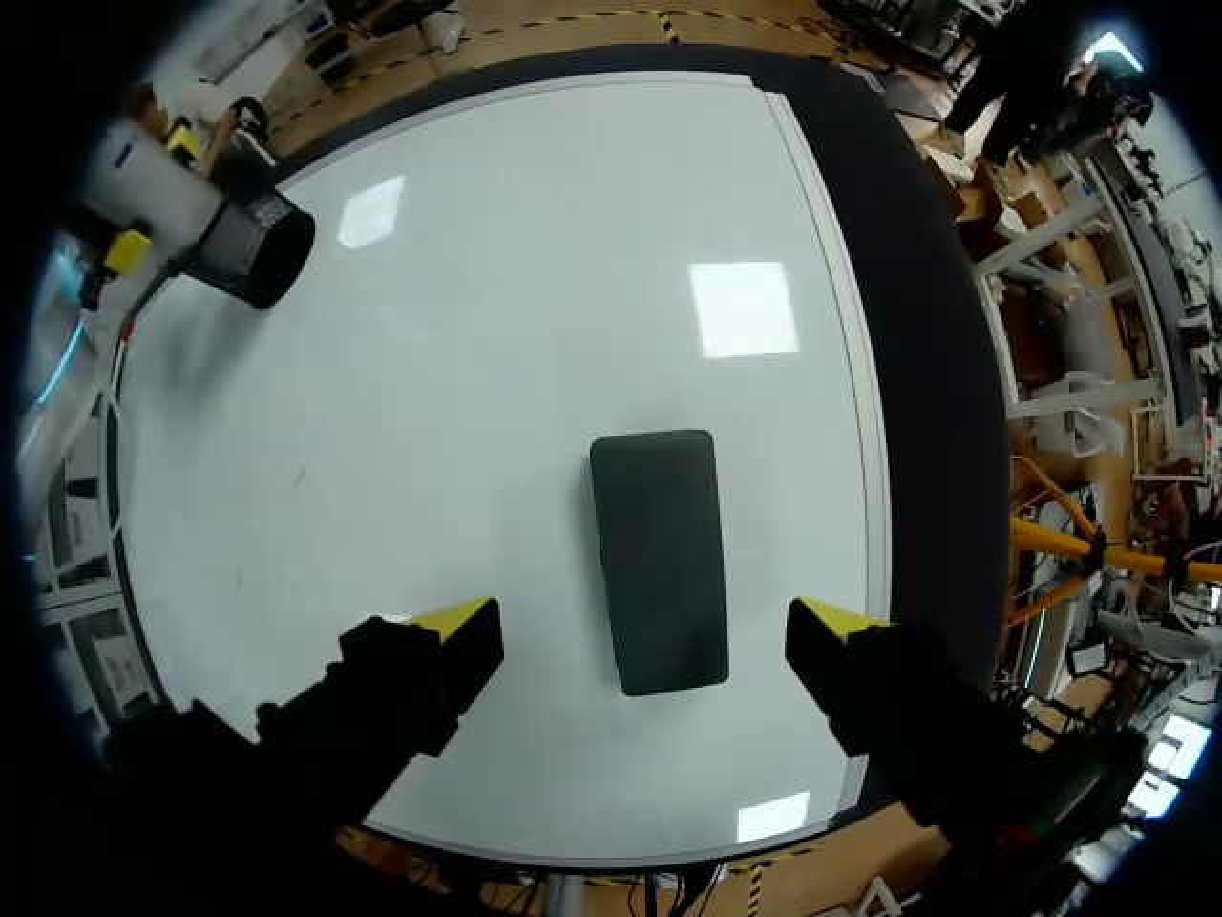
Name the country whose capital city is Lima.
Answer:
Lima is the capital of Peru.
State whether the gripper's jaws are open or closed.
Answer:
They are open.
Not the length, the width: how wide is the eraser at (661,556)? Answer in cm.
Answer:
Approximately 4.6 cm
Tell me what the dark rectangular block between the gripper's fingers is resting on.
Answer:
The dark rectangular block is resting on a glossy white board.
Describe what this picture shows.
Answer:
A fisheye view from a gripper shows a dark rectangular block on a shiny white surface, with a black mesh cup-like object at the upper left and a cluttered workspace all around.
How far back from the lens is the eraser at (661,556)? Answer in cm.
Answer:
Approximately 14.8 cm
